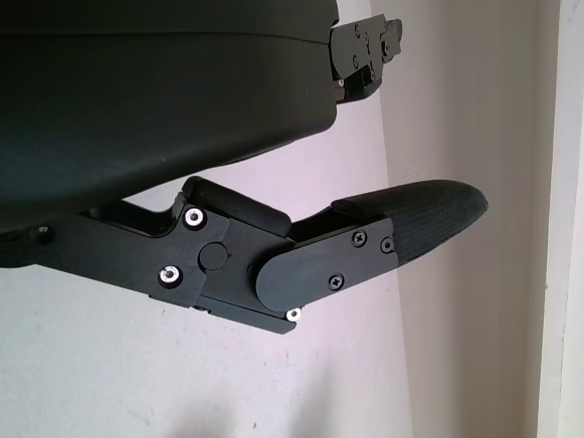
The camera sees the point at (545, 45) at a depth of 15 inches.
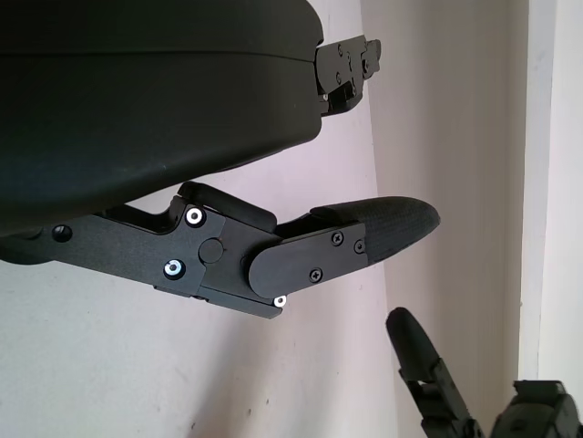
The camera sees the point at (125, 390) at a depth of 6 inches.
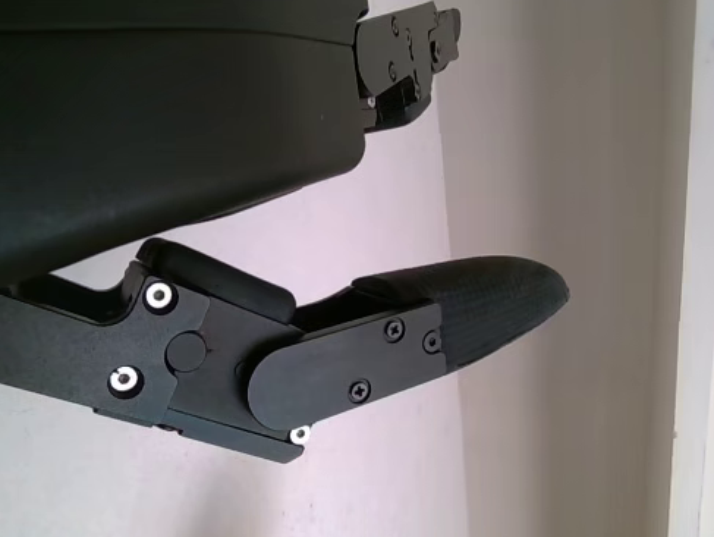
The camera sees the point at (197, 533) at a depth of 8 inches.
